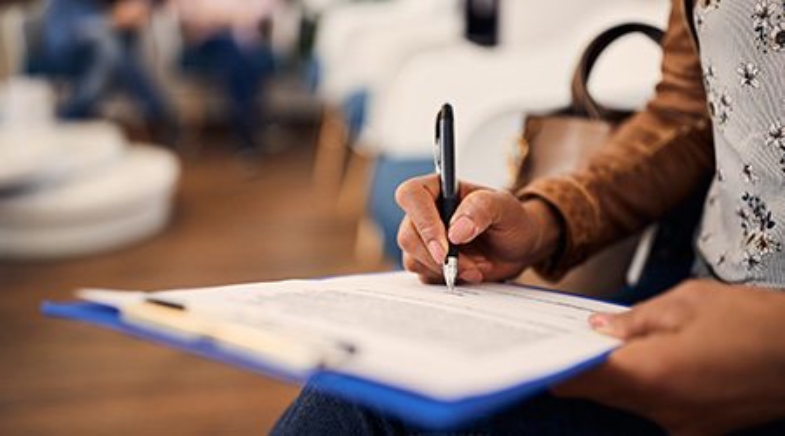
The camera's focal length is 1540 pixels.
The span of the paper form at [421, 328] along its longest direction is 0.3 metres.
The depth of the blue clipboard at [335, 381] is 1.0 metres.
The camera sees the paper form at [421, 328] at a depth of 1.0 metres.
